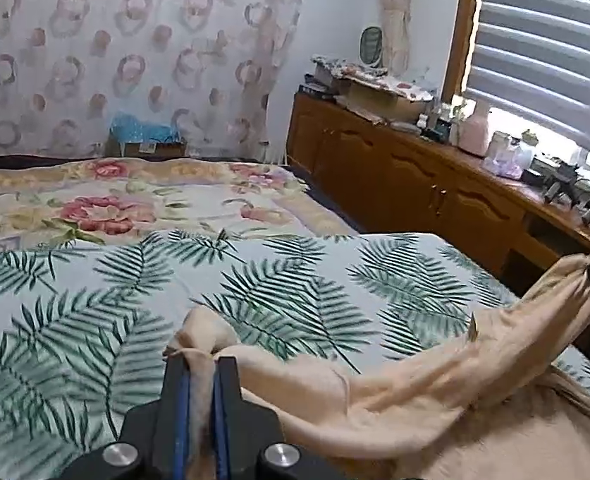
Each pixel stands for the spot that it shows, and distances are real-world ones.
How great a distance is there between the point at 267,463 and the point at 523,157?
6.132 ft

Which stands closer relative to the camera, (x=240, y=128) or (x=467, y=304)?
(x=467, y=304)

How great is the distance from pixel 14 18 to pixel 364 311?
195.9 cm

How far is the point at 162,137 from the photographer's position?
1992 mm

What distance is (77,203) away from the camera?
3.652 ft

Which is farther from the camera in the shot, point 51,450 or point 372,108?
point 372,108

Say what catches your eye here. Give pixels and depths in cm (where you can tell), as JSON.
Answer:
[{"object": "peach T-shirt", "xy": [455, 425]}, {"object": "bed", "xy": [81, 326], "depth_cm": 31.7}]

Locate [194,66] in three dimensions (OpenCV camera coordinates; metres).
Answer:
(-0.476, -0.885, 2.039)

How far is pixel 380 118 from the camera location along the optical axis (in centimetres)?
195.1

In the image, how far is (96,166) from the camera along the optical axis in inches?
52.34

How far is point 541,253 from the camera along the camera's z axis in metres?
1.323

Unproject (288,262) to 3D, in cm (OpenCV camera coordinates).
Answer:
(-0.7, 2.6, 49.4)

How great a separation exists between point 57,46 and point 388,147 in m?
1.576

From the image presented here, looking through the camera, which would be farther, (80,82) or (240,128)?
(240,128)

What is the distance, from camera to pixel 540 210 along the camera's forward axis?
1.320 m

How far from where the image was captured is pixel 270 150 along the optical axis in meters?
2.512

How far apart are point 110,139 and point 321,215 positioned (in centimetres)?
119.2

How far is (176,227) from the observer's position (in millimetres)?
1112
